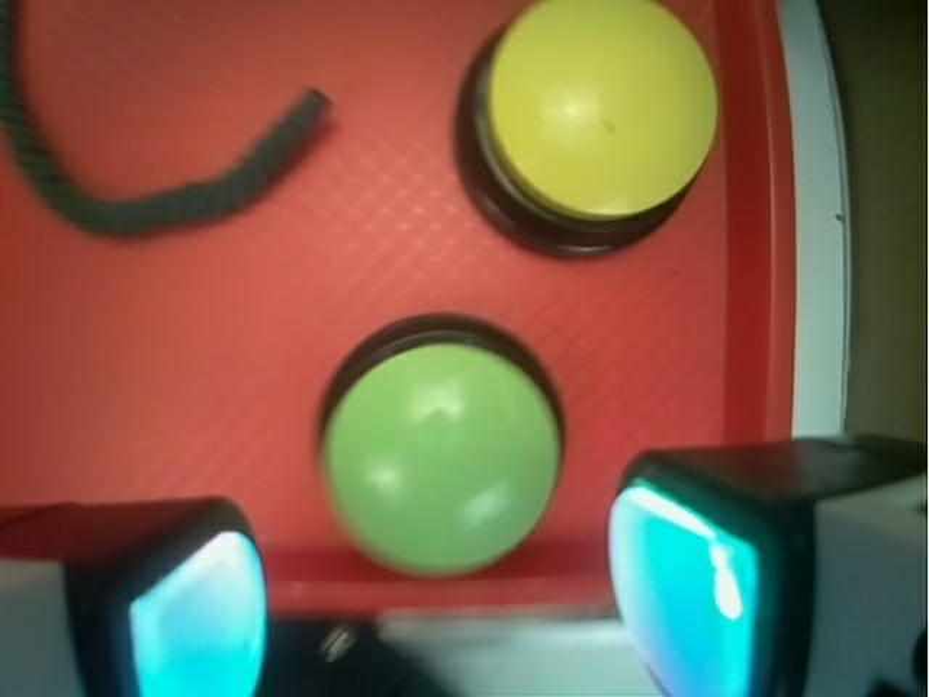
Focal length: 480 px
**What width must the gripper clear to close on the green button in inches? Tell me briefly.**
Looks like 2.9 in.

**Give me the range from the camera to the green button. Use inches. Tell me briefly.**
I'd estimate 5.6 in.

